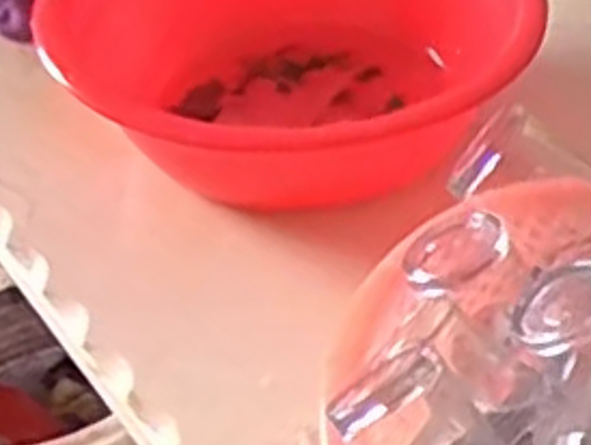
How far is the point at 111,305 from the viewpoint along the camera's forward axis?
2.219 ft

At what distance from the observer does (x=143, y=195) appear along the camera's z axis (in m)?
0.753

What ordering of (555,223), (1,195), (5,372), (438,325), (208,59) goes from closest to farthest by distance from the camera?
(438,325) < (555,223) < (1,195) < (208,59) < (5,372)

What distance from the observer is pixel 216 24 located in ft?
2.627

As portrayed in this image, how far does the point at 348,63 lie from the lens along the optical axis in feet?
2.704

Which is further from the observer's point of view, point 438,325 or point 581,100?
point 581,100

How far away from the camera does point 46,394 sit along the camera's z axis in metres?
1.121

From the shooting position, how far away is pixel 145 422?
2.045 feet

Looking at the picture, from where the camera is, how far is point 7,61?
2.689ft

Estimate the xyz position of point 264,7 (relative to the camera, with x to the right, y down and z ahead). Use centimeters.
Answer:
(-2.1, -14.6, 81.8)

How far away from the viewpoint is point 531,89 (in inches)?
33.72

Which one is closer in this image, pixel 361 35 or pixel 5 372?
pixel 361 35

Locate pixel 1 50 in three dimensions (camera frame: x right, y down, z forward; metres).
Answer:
(-0.196, -0.115, 0.821)

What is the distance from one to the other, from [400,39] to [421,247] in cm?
33.1

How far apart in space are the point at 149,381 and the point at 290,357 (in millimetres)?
74

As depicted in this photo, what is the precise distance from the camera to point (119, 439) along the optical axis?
33.85 inches

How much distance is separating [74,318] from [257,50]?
0.808ft

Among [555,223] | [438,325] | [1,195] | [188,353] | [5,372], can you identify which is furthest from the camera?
[5,372]

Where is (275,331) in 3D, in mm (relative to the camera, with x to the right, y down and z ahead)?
(-11, 58, 649)

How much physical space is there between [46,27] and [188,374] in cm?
22.7

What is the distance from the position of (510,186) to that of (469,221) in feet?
0.144

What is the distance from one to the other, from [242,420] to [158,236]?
14.8cm
